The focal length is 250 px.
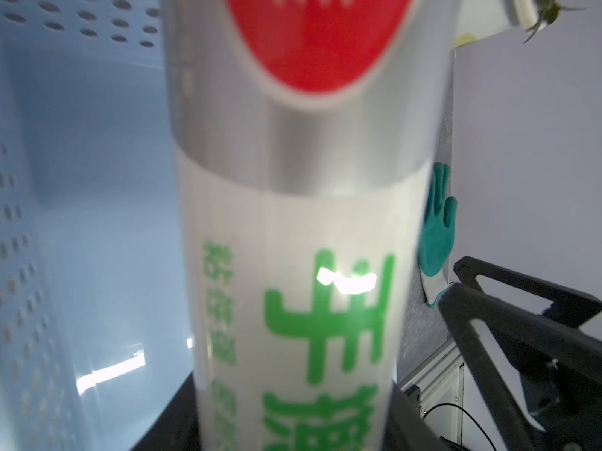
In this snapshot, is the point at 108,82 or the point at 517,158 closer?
the point at 108,82

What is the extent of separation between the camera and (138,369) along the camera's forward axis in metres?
0.18

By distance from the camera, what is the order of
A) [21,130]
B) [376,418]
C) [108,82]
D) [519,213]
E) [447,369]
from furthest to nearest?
[447,369]
[519,213]
[108,82]
[21,130]
[376,418]

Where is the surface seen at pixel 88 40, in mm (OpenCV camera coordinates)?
(-132, -107, 144)

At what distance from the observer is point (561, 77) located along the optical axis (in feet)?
1.43

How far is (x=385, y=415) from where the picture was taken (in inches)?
2.75

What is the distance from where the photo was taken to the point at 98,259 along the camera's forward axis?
0.16 m

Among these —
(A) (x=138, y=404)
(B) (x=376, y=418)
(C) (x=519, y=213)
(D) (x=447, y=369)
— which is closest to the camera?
(B) (x=376, y=418)

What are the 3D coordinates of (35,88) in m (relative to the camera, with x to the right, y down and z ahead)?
(-0.158, -0.077, 0.136)

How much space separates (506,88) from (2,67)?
25.99 inches

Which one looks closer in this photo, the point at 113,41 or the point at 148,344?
the point at 113,41

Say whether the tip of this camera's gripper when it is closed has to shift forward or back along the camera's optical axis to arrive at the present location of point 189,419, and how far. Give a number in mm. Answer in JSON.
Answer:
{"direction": "back", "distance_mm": 31}

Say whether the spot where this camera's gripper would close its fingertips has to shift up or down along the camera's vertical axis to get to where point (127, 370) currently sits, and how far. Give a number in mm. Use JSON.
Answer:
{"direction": "down", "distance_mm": 52}

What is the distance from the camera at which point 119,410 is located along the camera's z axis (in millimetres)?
177

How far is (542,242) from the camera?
0.49 metres

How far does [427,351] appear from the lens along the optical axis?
0.50m

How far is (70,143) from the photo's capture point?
0.15 meters

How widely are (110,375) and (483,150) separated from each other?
64.6 centimetres

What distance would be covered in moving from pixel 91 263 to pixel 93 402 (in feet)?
0.30

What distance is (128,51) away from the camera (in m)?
0.16

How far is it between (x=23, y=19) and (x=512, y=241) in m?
0.69

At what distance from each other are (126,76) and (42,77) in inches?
1.81

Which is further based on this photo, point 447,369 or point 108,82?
point 447,369

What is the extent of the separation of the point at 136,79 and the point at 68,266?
0.420 ft

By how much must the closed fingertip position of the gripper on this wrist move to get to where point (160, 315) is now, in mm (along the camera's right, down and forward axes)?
(-103, 17, 95)

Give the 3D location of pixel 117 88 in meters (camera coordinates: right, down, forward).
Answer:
(-0.126, -0.089, 0.162)

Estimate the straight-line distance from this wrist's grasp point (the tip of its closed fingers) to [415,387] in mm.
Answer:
465
